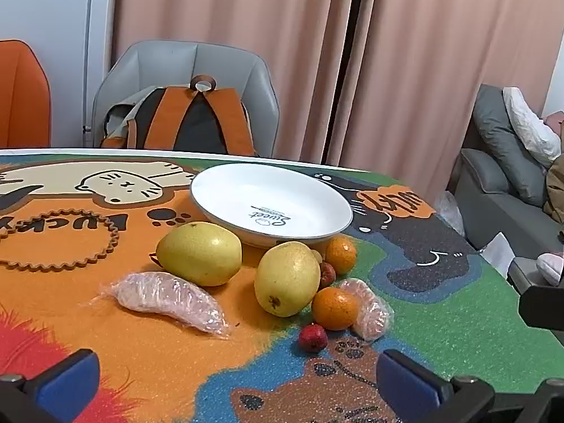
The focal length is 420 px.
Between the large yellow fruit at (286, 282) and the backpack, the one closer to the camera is the large yellow fruit.
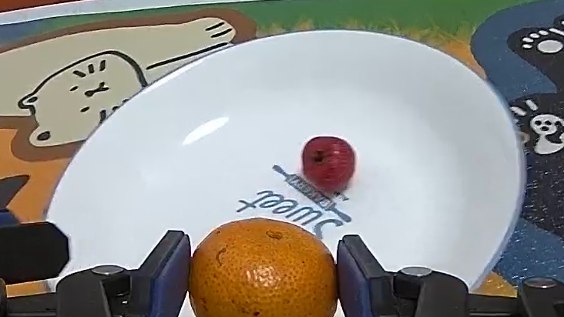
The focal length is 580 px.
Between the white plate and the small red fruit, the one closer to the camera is the small red fruit.
